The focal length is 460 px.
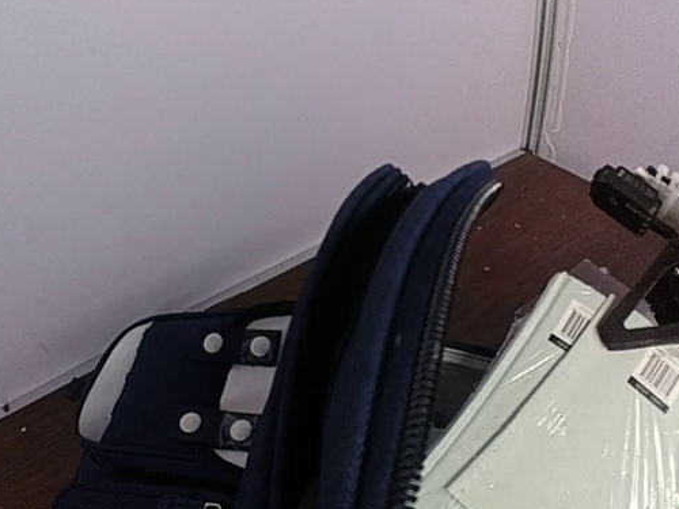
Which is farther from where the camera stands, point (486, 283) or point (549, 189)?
point (549, 189)

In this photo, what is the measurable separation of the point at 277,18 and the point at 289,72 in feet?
0.21

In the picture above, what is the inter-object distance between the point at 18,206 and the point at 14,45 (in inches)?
6.03

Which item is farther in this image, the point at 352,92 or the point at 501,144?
the point at 501,144

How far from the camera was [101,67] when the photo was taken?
35.9 cm

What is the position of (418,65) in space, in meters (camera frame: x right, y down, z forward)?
(0.108, -0.259, 0.585)

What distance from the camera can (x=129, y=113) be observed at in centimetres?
39.7

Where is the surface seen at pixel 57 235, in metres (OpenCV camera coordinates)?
(-0.286, -0.021, 0.405)

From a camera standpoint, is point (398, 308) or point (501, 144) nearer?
point (398, 308)

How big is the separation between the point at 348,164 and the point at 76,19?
377 mm

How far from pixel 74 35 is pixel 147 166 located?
154mm

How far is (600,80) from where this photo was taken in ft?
2.19

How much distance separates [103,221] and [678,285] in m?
0.50

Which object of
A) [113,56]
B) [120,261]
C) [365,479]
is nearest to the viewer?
[365,479]

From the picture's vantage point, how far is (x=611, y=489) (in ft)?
0.64

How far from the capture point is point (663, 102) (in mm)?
585

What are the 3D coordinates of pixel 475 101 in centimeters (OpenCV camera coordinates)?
(22.0, -24.9, 68.9)

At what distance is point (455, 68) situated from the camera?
62.7 cm

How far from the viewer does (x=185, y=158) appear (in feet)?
1.50

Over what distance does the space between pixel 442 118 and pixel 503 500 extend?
57.0 centimetres

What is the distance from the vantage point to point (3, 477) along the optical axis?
0.35 meters

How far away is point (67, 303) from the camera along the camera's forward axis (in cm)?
44.3

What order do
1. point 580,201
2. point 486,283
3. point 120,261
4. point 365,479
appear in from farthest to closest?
point 580,201 → point 486,283 → point 120,261 → point 365,479
